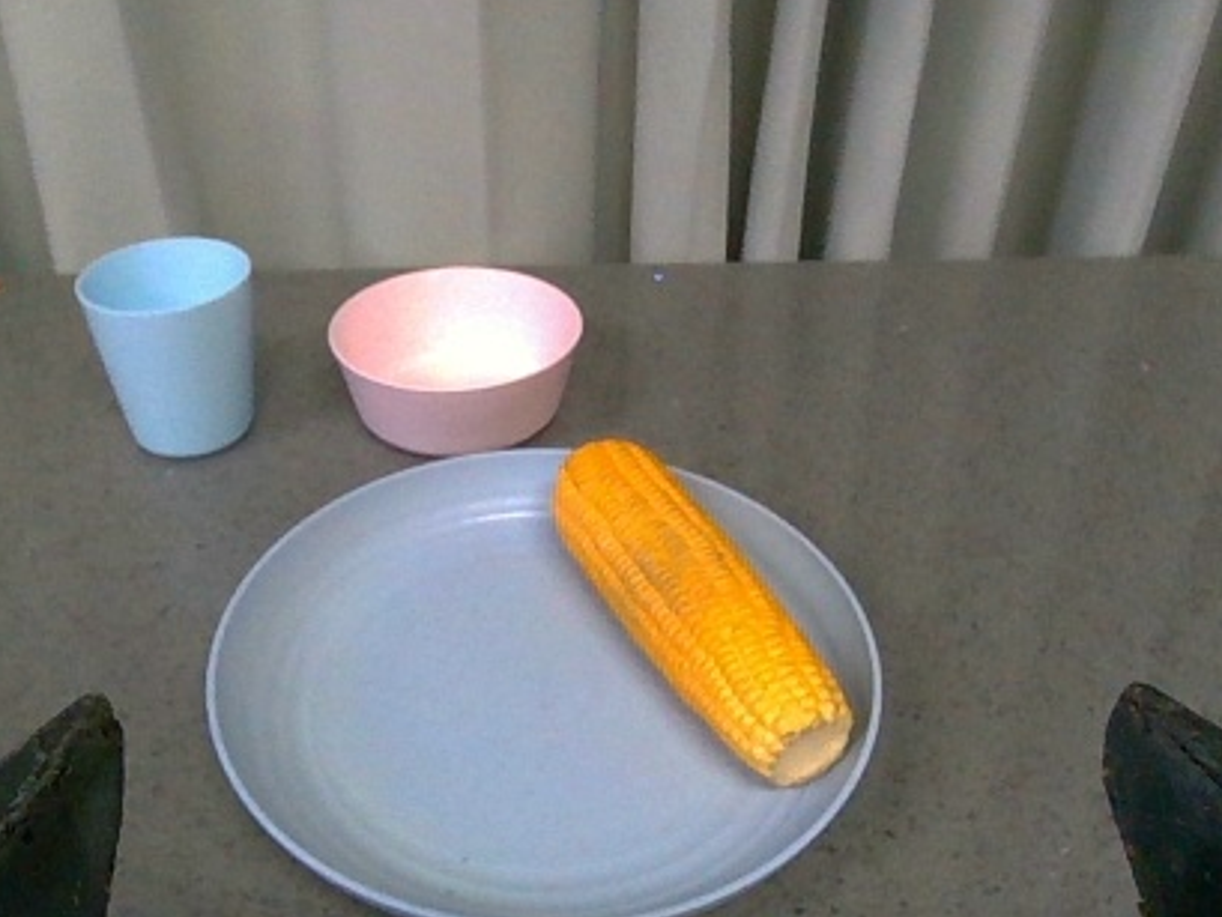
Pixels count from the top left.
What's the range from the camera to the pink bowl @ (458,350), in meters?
Its depth is about 0.61 m.
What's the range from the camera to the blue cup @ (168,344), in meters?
Its depth is about 0.51 m.
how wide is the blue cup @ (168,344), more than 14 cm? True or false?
False
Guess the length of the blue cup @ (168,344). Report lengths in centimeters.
around 11 cm
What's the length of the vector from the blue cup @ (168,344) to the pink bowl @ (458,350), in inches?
~6 in
